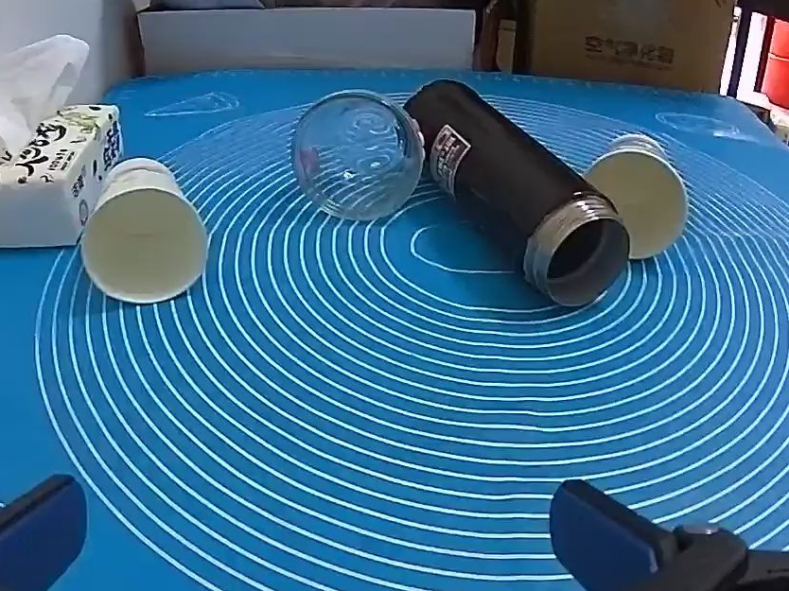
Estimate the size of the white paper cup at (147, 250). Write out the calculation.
True size ≈ 7.3 cm
Endpoints: (105, 184), (175, 295)
Size in pixels = √((175 - 105)² + (295 - 184)²) = 131 px
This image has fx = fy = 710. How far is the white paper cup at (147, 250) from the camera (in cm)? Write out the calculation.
Depth = focal length · true size / size in pixels = 710 · 7.3 / 131 = 39.6 cm
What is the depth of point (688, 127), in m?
0.591
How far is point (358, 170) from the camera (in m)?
0.477
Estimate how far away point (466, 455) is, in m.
0.296
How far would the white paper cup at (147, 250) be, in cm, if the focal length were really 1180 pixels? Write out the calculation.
Depth = focal length · true size / size in pixels = 1180 · 7.3 / 131 = 65.8 cm
